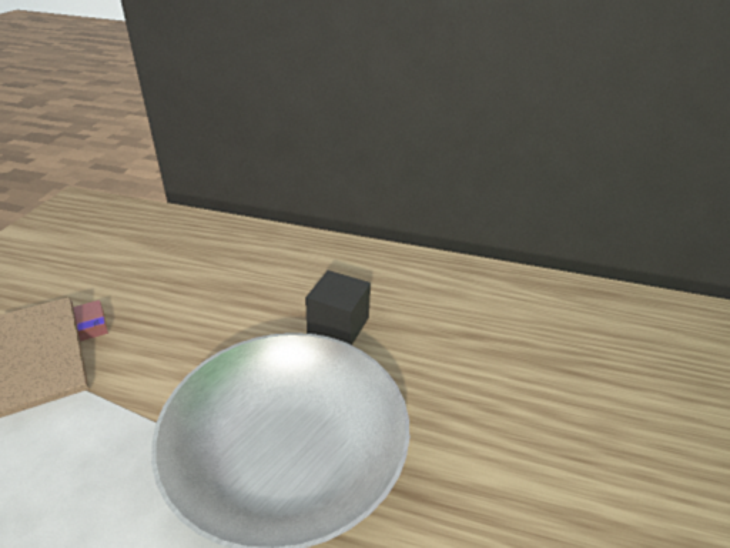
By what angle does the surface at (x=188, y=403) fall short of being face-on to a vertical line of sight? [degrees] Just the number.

53

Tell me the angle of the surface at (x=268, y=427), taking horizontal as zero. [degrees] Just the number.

0

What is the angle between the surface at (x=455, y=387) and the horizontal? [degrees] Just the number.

0

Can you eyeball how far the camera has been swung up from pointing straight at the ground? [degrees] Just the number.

52

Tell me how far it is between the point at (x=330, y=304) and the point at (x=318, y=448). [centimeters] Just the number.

13.0

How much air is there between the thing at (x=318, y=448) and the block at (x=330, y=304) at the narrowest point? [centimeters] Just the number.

3.2

